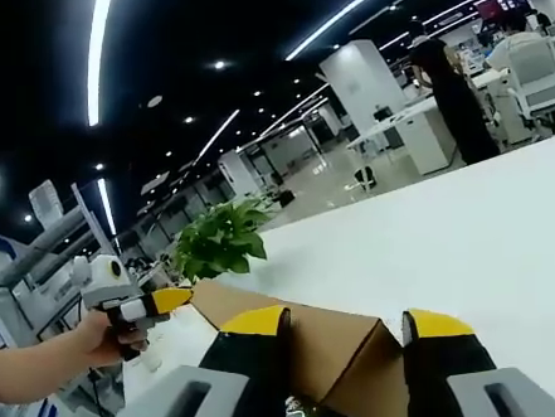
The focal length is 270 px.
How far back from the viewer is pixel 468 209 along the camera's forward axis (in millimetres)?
492

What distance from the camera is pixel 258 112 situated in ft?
17.674

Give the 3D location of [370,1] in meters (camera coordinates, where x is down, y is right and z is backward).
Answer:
(-3.479, 1.344, -3.245)

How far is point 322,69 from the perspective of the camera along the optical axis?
522.6 cm

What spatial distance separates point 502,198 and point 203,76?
396.7 centimetres

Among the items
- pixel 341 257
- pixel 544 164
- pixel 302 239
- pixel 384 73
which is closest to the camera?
pixel 544 164

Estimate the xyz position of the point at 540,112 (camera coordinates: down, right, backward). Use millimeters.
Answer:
(-698, 1866, -1106)

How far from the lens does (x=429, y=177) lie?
2.687 metres

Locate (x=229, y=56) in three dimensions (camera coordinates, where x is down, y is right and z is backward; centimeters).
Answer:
(-213.8, -79.9, -333.1)

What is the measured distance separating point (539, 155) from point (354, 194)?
3.464 metres

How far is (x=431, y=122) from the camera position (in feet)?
8.084

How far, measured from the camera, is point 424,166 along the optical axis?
2.733 m

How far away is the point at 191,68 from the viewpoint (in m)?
3.151

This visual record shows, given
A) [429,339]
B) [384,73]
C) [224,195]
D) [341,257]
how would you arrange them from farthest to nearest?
[224,195], [384,73], [341,257], [429,339]

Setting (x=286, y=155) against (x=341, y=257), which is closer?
(x=341, y=257)

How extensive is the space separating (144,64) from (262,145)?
3.208 m

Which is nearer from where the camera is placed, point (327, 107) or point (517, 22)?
point (517, 22)

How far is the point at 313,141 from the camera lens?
17.754 feet

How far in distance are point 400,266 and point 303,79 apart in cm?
562.8

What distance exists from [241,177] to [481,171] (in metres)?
5.149

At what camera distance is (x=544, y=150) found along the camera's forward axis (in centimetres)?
41.5

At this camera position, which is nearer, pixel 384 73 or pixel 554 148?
pixel 554 148

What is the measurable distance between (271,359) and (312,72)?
605.5 cm
